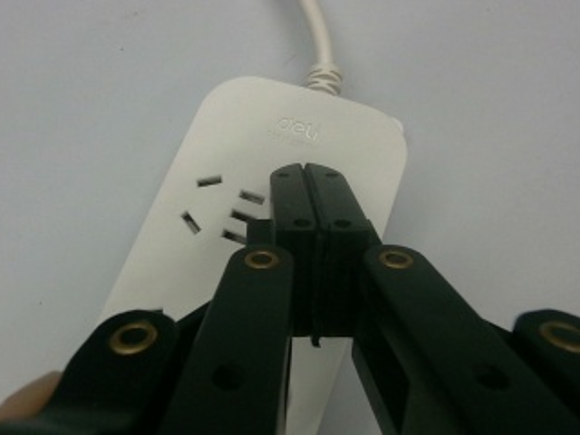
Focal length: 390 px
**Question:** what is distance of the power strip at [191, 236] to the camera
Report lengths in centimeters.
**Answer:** Maybe 11.2 cm.

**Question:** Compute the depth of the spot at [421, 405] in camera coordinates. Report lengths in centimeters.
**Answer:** 5.6 cm.

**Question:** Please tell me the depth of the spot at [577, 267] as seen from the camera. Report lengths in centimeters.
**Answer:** Around 13.1 cm.

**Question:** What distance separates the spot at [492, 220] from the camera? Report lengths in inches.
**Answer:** It's about 5.4 in away.

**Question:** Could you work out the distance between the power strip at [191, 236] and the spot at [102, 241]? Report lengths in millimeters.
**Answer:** Somewhere around 55 mm.

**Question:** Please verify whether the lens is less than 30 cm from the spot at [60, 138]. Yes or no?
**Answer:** Yes

